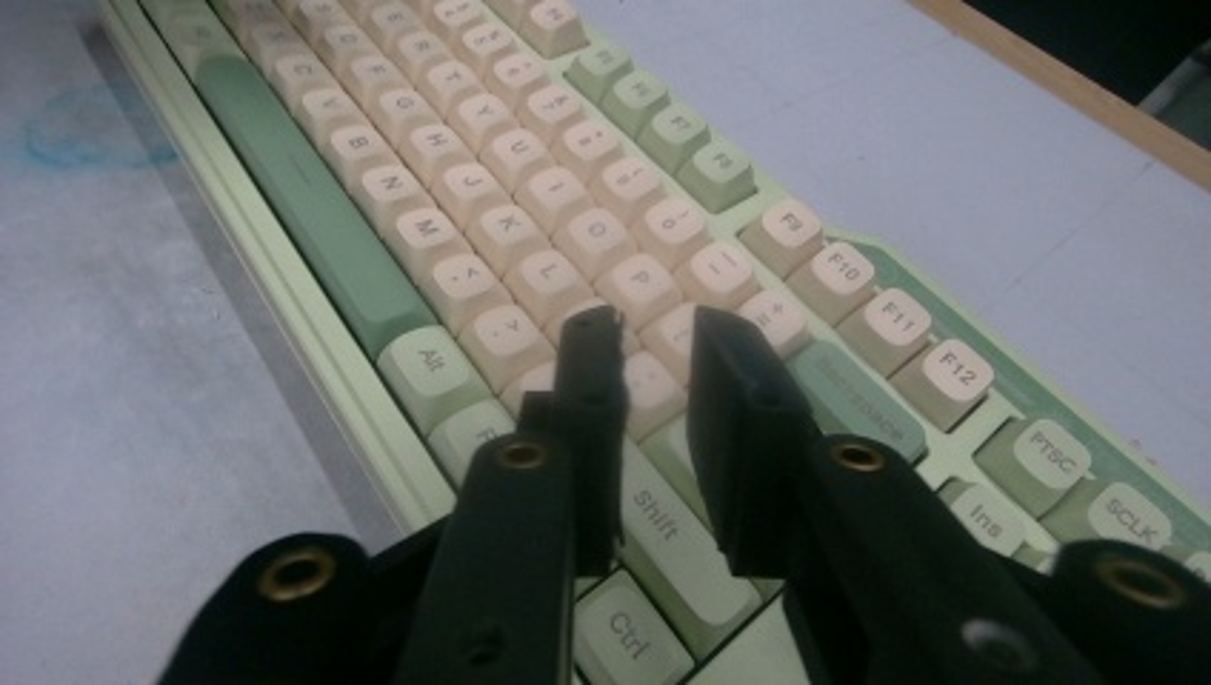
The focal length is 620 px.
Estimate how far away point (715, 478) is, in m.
0.09
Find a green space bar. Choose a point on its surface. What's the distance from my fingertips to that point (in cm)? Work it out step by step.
Where the fingertips would meet: at (652, 390), depth ≈ 11.2 cm
Green space bar: at (367, 286), depth ≈ 14.7 cm
Ahead = object depth − fingertip depth = 14.7 − 11.2 = 3.5 cm
Right of the fingertips ≈ -6.5 cm
Down from the fingertips ≈ -2.2 cm
Total distance = √(ahead² + right² + down²) = √(3.5² + (-6.5)² + (-2.2)²) = 7.7 cm
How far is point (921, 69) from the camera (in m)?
0.32
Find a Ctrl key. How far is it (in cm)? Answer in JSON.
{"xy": [629, 649], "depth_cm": 11.1}
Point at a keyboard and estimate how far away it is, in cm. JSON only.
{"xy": [469, 181], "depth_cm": 17.0}
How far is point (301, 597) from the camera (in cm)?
5.6
